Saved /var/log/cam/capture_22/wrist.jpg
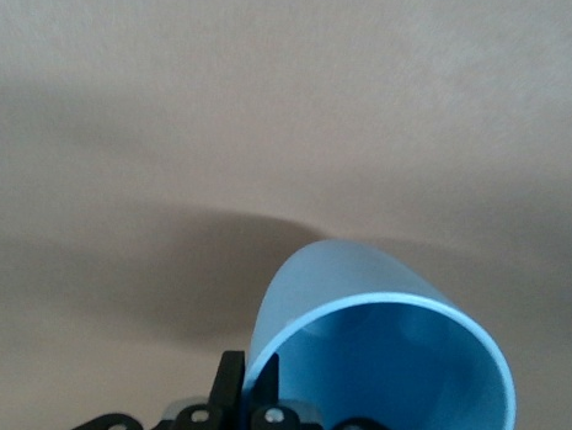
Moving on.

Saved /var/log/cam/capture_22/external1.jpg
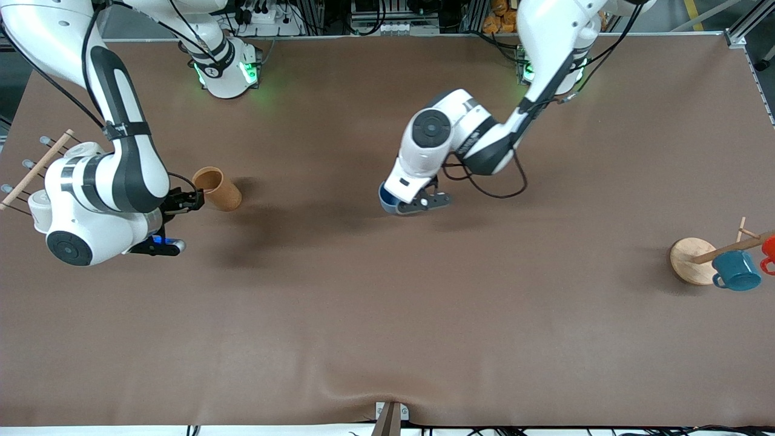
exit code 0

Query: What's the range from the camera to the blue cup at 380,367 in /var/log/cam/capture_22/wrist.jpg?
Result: 20.9 cm
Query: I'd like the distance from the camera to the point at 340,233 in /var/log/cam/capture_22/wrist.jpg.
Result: 25.2 cm
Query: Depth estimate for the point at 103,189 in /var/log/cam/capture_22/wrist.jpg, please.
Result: 24.0 cm
